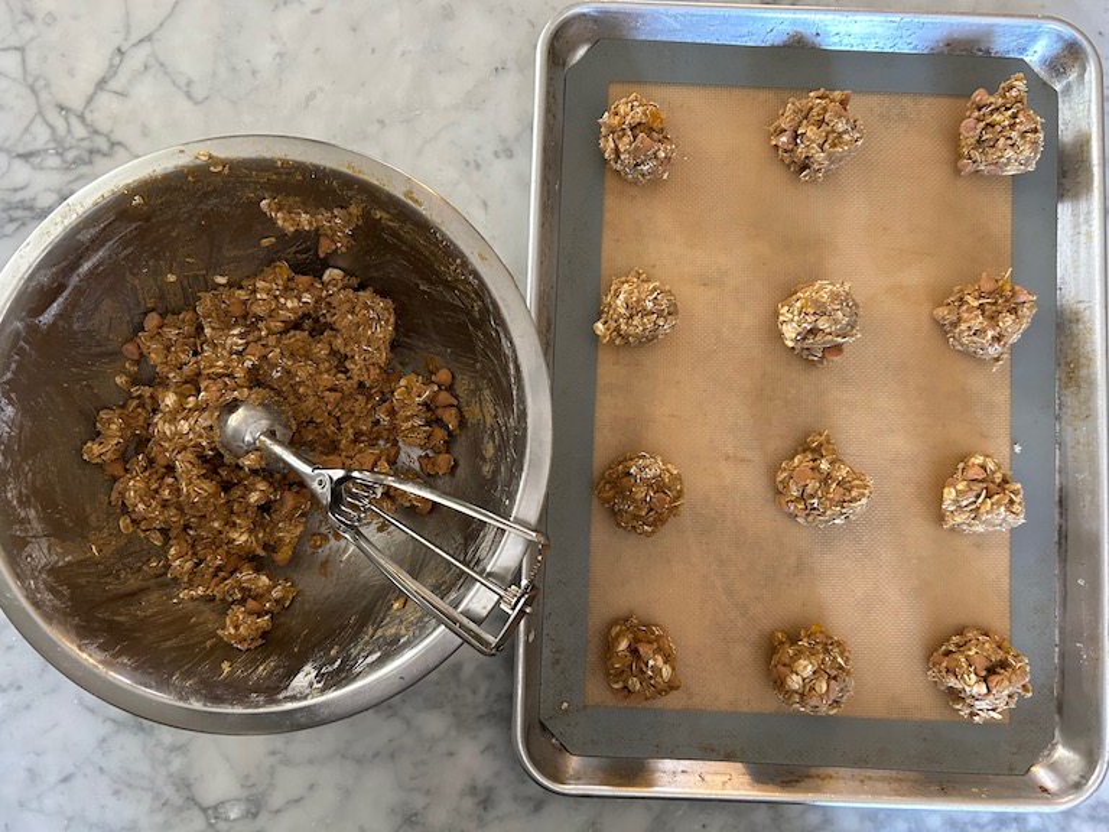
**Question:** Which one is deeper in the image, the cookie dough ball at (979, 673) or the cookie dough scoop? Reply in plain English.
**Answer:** Seen from the camera, of the cookie dough scoop and the cookie dough ball at (979, 673) the further one is the cookie dough ball.

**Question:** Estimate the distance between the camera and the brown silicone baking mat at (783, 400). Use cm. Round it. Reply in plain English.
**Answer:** The brown silicone baking mat at (783, 400) sits 69 centimeters from the camera.

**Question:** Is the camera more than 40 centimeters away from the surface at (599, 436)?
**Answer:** yep

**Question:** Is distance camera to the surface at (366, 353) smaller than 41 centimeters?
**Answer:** nope

